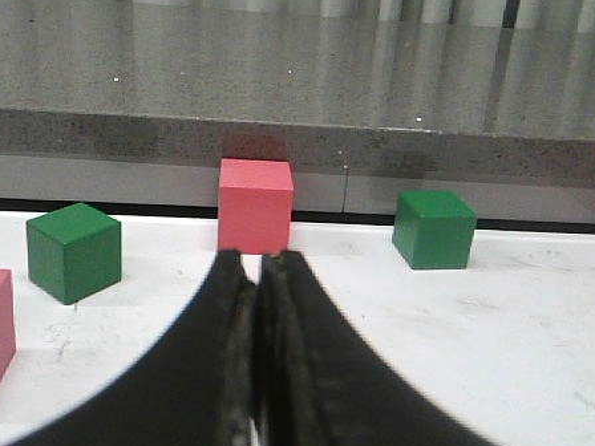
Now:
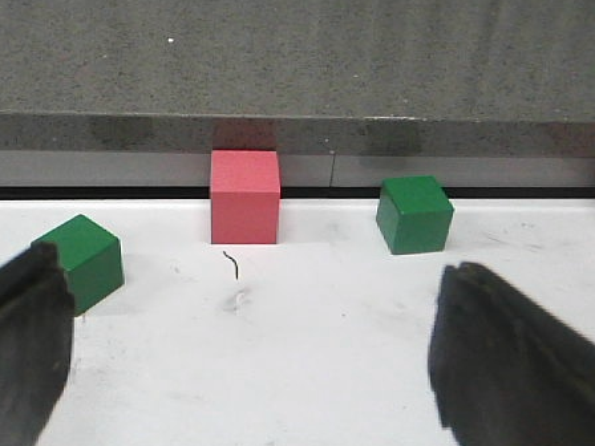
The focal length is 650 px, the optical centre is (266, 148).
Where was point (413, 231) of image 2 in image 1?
[434, 240]
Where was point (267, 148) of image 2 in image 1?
[278, 158]
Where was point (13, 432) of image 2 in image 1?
on the gripper
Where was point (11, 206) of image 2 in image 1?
[5, 214]
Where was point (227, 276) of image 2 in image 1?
hidden
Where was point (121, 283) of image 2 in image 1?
[119, 279]
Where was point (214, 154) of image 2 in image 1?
[223, 162]
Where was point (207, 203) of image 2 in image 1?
[213, 218]
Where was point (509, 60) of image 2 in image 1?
[519, 101]
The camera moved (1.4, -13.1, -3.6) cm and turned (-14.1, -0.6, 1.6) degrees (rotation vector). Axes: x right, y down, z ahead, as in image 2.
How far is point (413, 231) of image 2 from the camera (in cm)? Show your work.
In image 1: (434, 240)
Lens distortion: small
Without the rotation = (434, 240) rotated by (14.1, 0.6, -1.6) degrees = (441, 74)
Disparity in y = 74 − 231 = -157 px
Pixels from centre = 74 − 148 = -74 px
Depth = (focal length × move down − pixels from centre × move ahead) / disparity = (650 × (-13.1) − (-74) × (-3.6)) / (-157) = (-8515 − 266.4) / (-157) = -8781.4 / (-157) = 55.9 cm
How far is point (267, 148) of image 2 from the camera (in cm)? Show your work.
In image 1: (278, 158)
Lens distortion: small
Without the rotation = (278, 158) rotated by (14.1, 0.6, -1.6) degrees = (283, -5)
Disparity in y = -5 − 148 = -153 px
Pixels from centre = -5 − 148 = -153 px
Depth = (focal length × move down − pixels from centre × move ahead) / disparity = (650 × (-13.1) − (-153) × (-3.6)) / (-153) = (-8515 − 550.8) / (-153) = -9065.8 / (-153) = 59.3 cm
